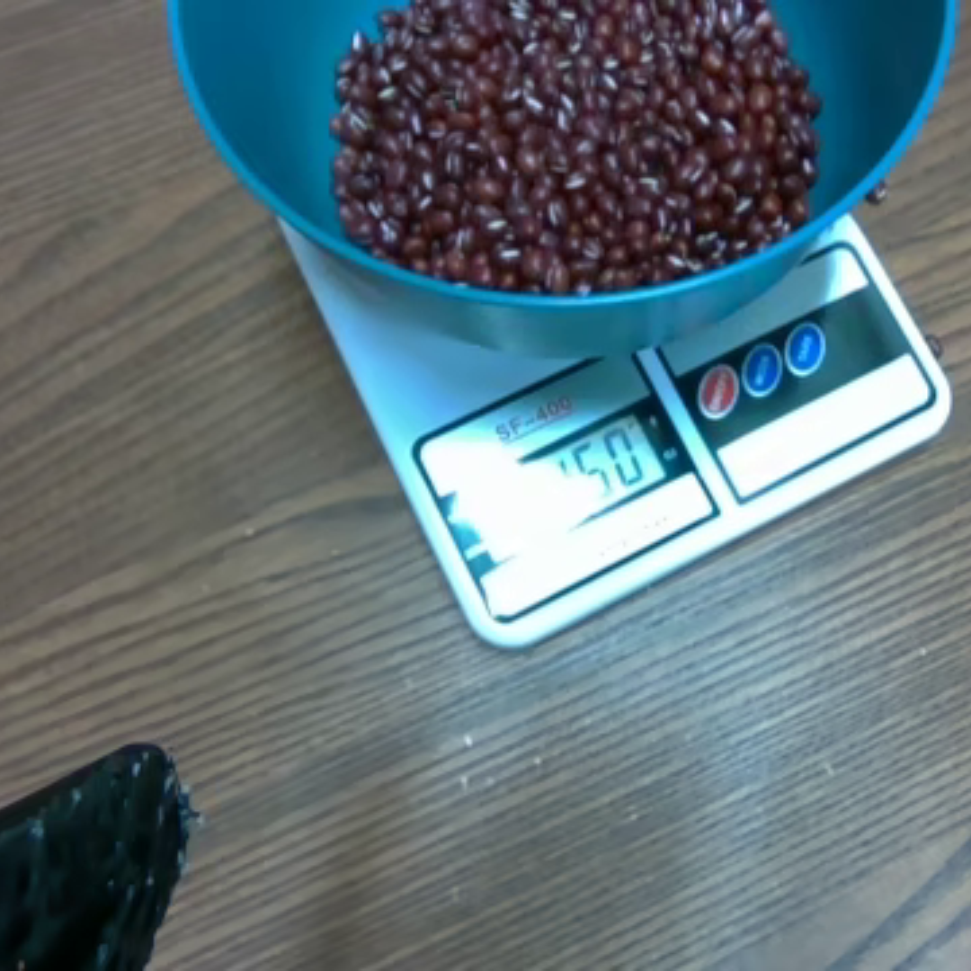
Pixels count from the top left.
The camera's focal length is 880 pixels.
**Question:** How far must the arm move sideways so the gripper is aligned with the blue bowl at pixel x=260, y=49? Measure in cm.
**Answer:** Best guess: 8.5 cm left.

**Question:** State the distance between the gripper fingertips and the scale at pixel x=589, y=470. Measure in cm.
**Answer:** I estimate 15.0 cm.

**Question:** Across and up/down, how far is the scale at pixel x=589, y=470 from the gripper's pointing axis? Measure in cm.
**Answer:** Shift 0.6 cm left and 2.9 cm down.

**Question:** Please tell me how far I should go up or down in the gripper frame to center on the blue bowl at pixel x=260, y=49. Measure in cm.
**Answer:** You'd move 7.5 cm up.

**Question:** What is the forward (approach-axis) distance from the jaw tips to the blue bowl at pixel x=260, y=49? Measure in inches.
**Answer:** The blue bowl at pixel x=260, y=49 is 6.5 in ahead.

